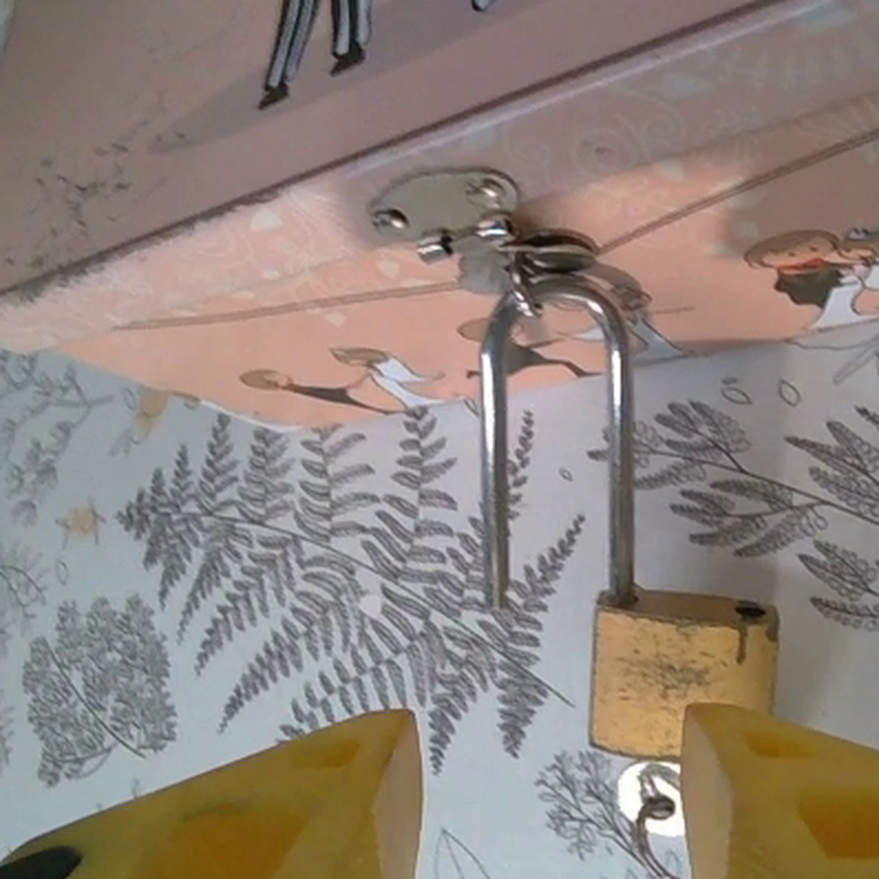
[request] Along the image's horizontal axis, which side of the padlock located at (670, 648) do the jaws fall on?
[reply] Left.
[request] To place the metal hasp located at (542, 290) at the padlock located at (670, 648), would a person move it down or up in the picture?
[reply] Down.
